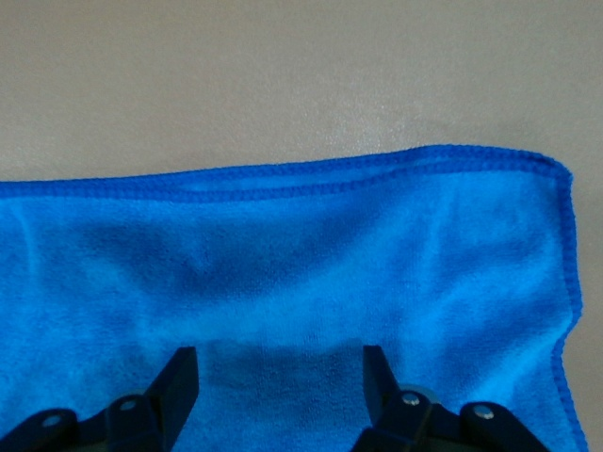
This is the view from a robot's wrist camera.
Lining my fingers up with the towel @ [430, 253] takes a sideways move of 6cm to the right.
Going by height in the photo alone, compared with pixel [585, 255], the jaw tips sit lower.
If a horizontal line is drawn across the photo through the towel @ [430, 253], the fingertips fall below it.
